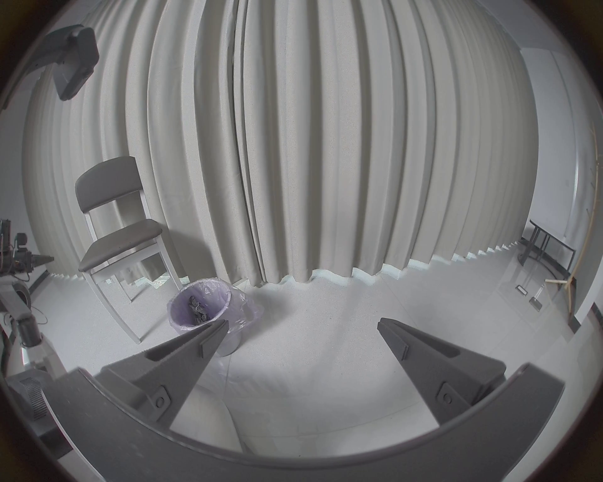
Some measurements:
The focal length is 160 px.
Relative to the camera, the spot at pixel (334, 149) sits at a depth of 25in.
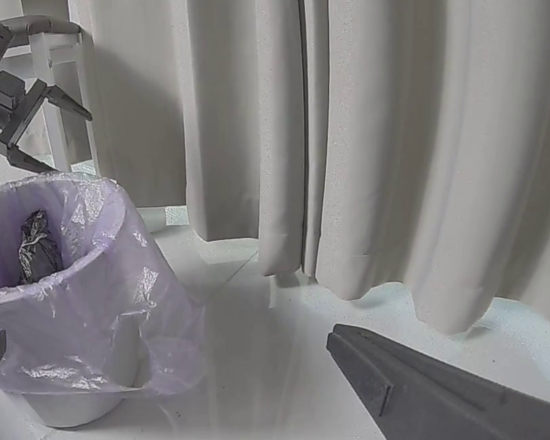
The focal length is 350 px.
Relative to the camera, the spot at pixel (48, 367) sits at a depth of 9in.
